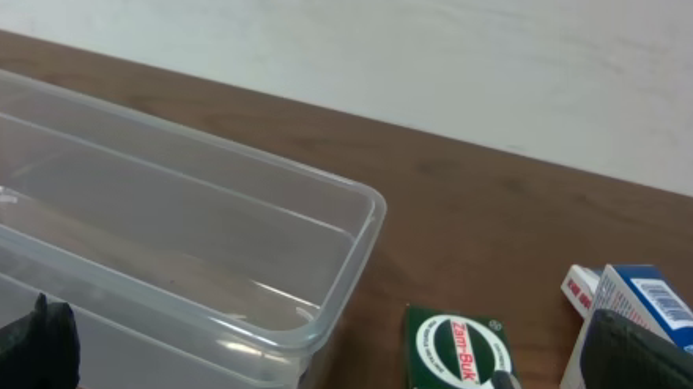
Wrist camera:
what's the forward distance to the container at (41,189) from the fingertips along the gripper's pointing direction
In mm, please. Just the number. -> 261
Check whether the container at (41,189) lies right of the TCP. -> Nope
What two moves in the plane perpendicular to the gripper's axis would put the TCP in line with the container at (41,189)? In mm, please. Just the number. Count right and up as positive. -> (-215, -104)
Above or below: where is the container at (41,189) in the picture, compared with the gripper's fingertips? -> Above
